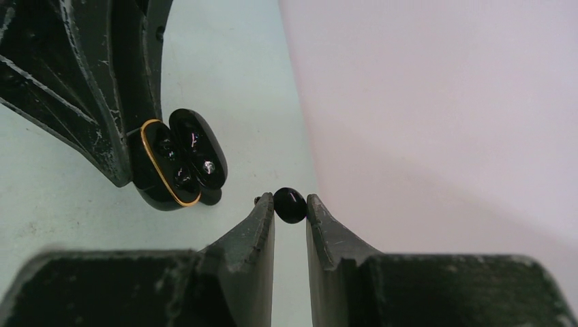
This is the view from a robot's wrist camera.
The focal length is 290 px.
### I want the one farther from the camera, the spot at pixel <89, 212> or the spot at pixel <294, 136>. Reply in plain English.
That's the spot at pixel <294, 136>.

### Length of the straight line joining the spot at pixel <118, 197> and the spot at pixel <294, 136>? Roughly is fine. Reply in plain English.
About 460 mm apart.

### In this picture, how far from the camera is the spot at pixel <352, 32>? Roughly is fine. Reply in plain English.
Approximately 740 mm.

